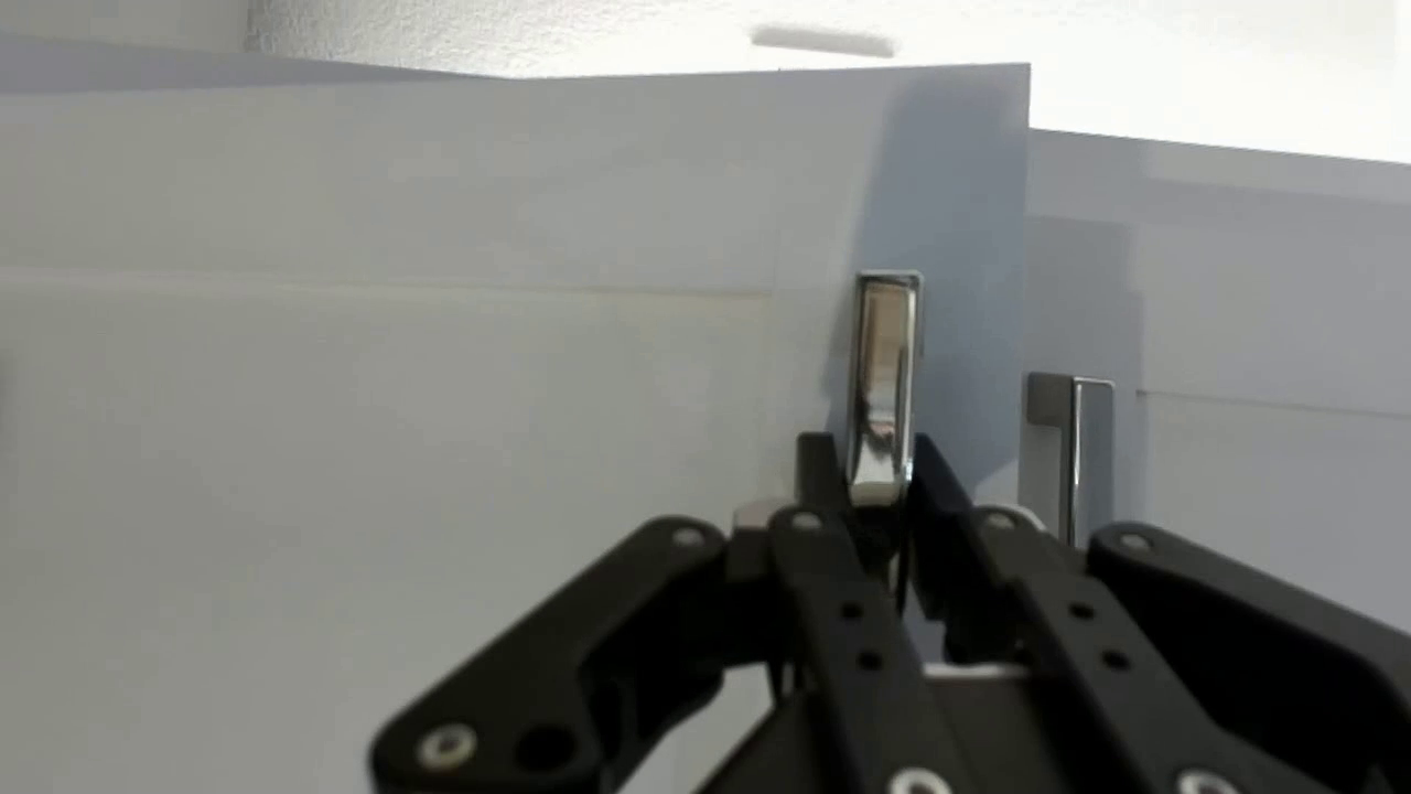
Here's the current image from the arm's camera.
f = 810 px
**Question:** Judging by the image, how wide do you think the shiny metal bar handle at pixel (x=883, y=381) is (millimetres)?
**Answer:** 11mm

**Question:** Given the shiny metal bar handle at pixel (x=883, y=381) and the similar handle at pixel (x=1087, y=452), return the one closer to the camera.
a) the similar handle
b) the shiny metal bar handle
**Answer:** b

**Question:** Guess the length of the shiny metal bar handle at pixel (x=883, y=381).
a) 25mm
b) 43mm
c) 14mm
d) 8mm
**Answer:** b

**Question:** Along the viewing direction, how far away is the white cabinet door?
a) 256mm
b) 130mm
**Answer:** a

